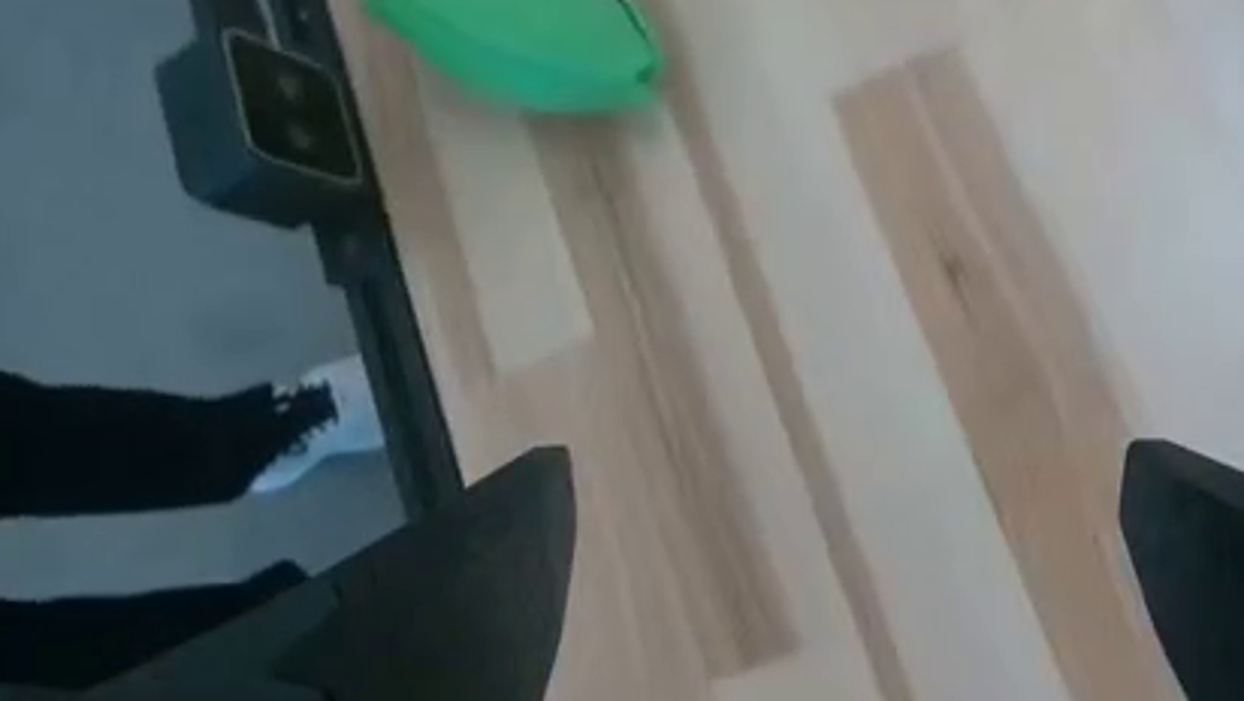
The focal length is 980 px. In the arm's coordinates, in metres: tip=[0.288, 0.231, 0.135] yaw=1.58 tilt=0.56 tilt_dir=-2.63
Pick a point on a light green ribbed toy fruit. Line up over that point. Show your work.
Light green ribbed toy fruit: pixel (517, 16)
Where the gripper would land: (967, 455)
Error right in the picture ≈ -0.113 m
Error up in the picture ≈ 0.116 m
Picture right, in the arm's axes = (cos(yaw), sin(yaw)) = (cos(1.58), sin(1.58)) = (-0.009, 1.000)
Picture up, in the arm's axes = (-sin(yaw), cos(yaw)) = (-1.000, -0.009)
Move = error right × picture right + error up × picture up = -0.113 × (-0.009, 1.000) + 0.116 × (-1.000, -0.009) = (-0.115, -0.114) m
Goal = tip + move = (0.288, 0.231) + (-0.115, -0.114) = (0.173, 0.117) m
Distance to move = √((-0.115)² + (-0.114)²) = 0.162 m
Lined up already (within 0.02 m)? 0.162 ≥ 0.02, so no
